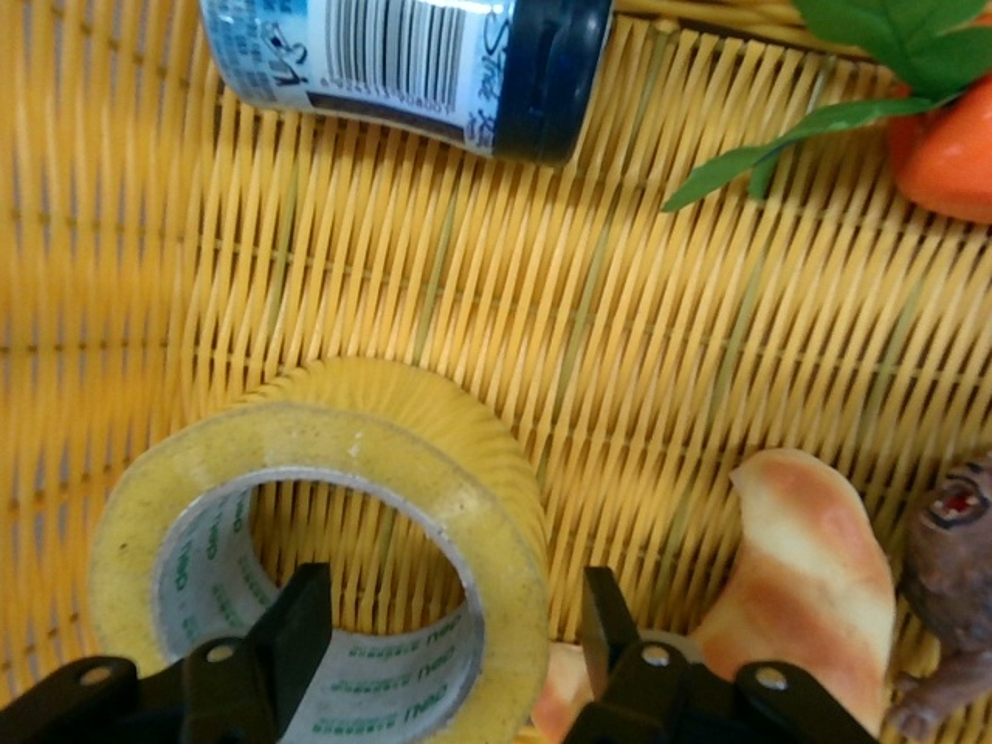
How far off is the tape @ [504, 566] from the fingertips in each gripper direction in mm? Answer in a sentence. -> From the current fingertip position, the tape @ [504, 566] is reached by moving 12 mm to the right, 20 mm up and 28 mm back.
How far off is the bread-like toy @ [797, 575] from the fingertips in each gripper direction in mm? Answer in a sentence. -> From the current fingertip position, the bread-like toy @ [797, 575] is reached by moving 89 mm to the right, 7 mm up and 7 mm back.
